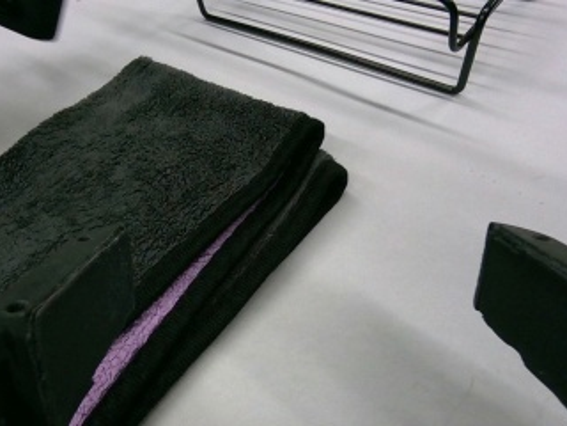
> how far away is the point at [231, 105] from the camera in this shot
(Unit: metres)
0.187 meters
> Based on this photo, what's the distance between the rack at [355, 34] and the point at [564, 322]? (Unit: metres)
0.224 meters
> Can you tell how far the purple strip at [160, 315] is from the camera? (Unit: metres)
0.134 meters
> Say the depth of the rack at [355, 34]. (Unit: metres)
0.250 meters
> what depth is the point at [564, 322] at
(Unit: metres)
0.072 meters
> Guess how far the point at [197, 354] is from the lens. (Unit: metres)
0.138 meters
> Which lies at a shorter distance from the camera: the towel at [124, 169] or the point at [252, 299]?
The point at [252, 299]
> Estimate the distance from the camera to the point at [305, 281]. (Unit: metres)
0.152 meters
